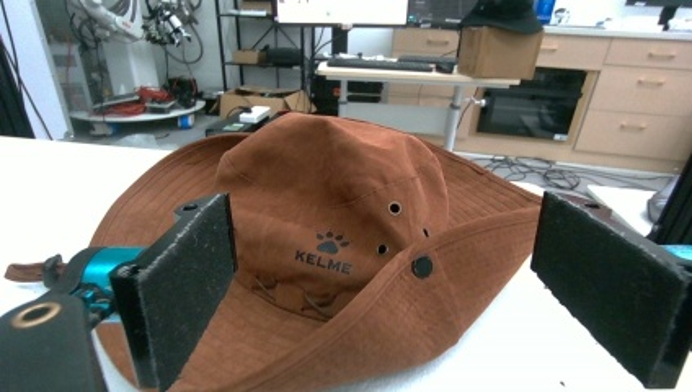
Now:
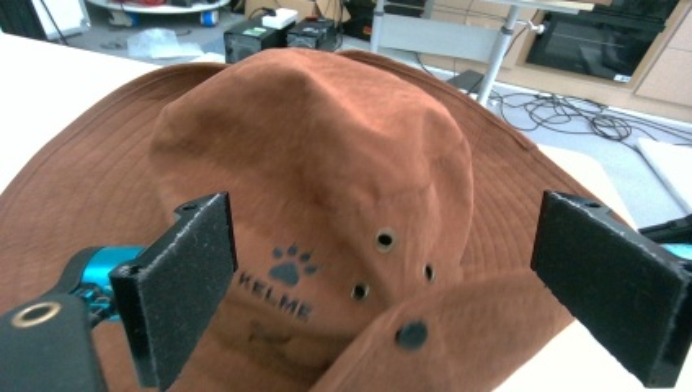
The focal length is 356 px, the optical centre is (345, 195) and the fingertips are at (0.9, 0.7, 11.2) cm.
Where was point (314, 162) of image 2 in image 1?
[338, 172]
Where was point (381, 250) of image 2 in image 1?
[393, 214]
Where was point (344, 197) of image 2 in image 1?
[364, 185]
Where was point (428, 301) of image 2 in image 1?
[429, 241]
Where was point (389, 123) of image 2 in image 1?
[384, 143]
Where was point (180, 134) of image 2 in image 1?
[239, 169]
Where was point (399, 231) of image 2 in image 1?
[402, 202]
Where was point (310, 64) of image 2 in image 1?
[324, 117]
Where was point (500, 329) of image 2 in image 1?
[479, 258]
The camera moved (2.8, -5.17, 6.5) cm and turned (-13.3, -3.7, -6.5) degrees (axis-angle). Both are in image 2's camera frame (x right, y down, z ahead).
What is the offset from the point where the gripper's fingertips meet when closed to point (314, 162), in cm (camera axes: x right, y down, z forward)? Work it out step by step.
In image 1: (338, 172)
Lens distortion: small
With the camera's turn undone = (338, 172) rotated by (13.3, 3.7, 6.5) degrees = (369, 87)
Disparity in y = 87 − 162 = -75 px
Pixels from centre = 87 − 195 = -108 px
Depth = (focal length × move down − pixels from centre × move ahead) ÷ disparity = (356 × (-5.17) − (-108) × 6.5) ÷ (-75) = (-1840.52 − (-702)) ÷ (-75) = -1138.52 ÷ (-75) = 15.2 cm
Right of the camera = (x − centre x) × depth ÷ focal length = (314 − 345) × 15.2 ÷ 356 = -1.3 cm
Down from the camera = (y − centre y) × depth ÷ focal length = (162 − 195) × 15.2 ÷ 356 = -1.4 cm
Offset = (right, down, depth) − fingertips = (-1.3, -1.4, 15.2) − (0.9, 0.7, 11.2) = (-2.2, -2.1, 4.0) cm
Between the fingers? no
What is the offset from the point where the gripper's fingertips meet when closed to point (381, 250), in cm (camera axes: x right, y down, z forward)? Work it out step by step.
In image 1: (393, 214)
Lens distortion: small
With the camera's turn undone = (393, 214) rotated by (13.3, 3.7, 6.5) degrees = (420, 137)
Disparity in y = 137 − 250 = -113 px
Pixels from centre = 137 − 195 = -58 px
Depth = (focal length × move down − pixels from centre × move ahead) ÷ disparity = (356 × (-5.17) − (-58) × 6.5) ÷ (-113) = (-1840.52 − (-377)) ÷ (-113) = -1463.52 ÷ (-113) = 13.0 cm
Right of the camera = (x − centre x) × depth ÷ focal length = (381 − 345) × 13.0 ÷ 356 = 1.3 cm
Down from the camera = (y − centre y) × depth ÷ focal length = (250 − 195) × 13.0 ÷ 356 = 2.0 cm
Offset = (right, down, depth) − fingertips = (1.3, 2.0, 13.0) − (0.9, 0.7, 11.2) = (0.4, 1.3, 1.8) cm
Between the fingers? maybe
